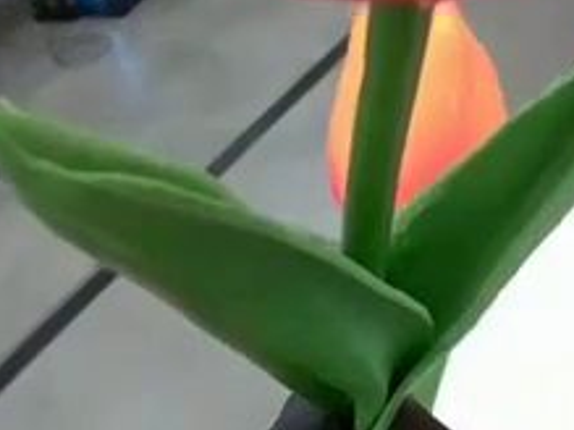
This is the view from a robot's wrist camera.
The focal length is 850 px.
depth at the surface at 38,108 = 301.8 cm
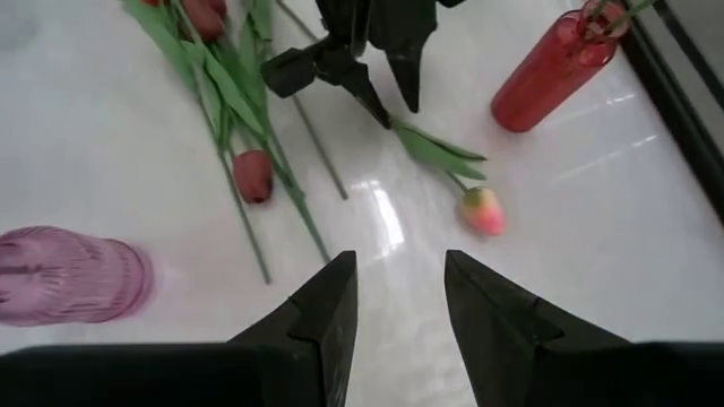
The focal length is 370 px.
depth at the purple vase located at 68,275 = 21.3 cm
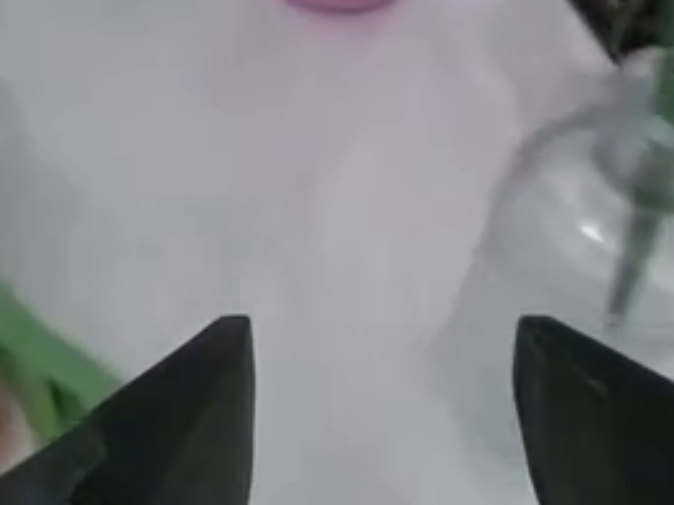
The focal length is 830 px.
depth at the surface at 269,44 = 35.9 cm
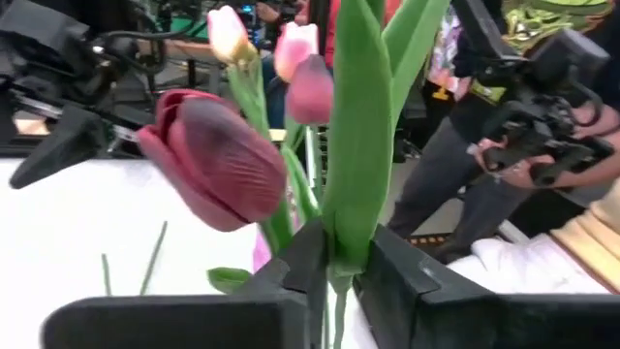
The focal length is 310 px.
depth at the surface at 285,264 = 7.0 cm
